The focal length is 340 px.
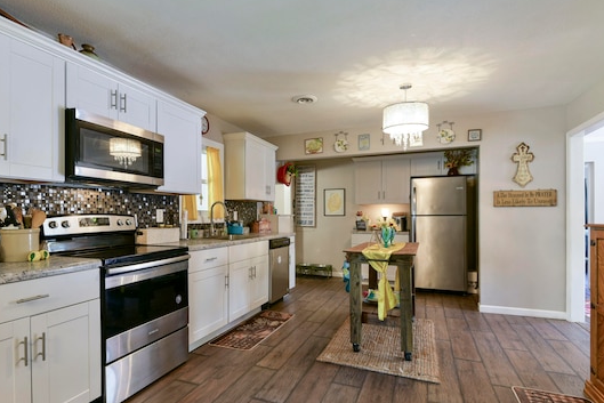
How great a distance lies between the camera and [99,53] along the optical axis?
257 centimetres

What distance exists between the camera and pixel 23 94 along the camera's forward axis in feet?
5.82

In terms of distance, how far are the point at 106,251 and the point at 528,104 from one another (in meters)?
4.52

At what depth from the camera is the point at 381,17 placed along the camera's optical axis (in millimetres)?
2214

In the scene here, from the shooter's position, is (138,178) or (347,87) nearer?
(138,178)

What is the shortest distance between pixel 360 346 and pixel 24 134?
2827mm

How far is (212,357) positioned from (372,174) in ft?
12.8

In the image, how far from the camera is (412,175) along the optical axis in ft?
17.6

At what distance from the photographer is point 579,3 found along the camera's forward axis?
7.04 ft

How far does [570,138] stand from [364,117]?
2.22 metres

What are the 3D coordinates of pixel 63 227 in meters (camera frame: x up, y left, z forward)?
(-0.18, 1.59, 2.13)

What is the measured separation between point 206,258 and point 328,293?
2.53 metres

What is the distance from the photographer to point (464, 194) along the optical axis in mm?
5002

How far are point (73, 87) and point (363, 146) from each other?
3.55 metres

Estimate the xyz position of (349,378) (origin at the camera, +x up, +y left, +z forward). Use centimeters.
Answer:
(-127, -34, 237)

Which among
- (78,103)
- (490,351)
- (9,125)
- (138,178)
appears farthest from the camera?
(490,351)

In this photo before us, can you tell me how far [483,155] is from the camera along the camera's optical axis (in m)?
4.30

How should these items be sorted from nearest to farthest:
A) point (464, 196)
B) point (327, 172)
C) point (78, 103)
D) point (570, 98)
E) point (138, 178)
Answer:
point (78, 103)
point (138, 178)
point (570, 98)
point (464, 196)
point (327, 172)

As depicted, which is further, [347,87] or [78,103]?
[347,87]

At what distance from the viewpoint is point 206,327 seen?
2.80m

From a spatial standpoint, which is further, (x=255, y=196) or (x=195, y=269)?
(x=255, y=196)

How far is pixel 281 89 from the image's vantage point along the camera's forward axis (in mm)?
3385

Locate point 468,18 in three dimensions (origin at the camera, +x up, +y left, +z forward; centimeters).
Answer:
(114, -104, 225)
